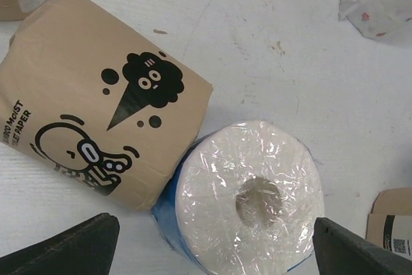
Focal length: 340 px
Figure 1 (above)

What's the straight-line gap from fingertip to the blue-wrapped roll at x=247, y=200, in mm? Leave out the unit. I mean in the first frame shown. 75
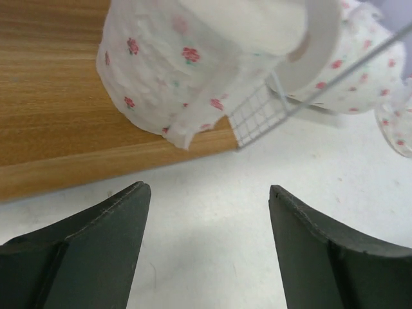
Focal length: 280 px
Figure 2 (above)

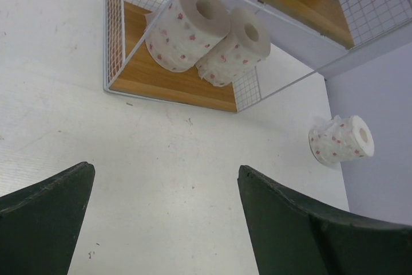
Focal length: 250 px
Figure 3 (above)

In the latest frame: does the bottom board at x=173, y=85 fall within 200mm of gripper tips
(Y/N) N.
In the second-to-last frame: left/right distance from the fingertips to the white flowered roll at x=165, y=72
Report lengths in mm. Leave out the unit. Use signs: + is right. -25
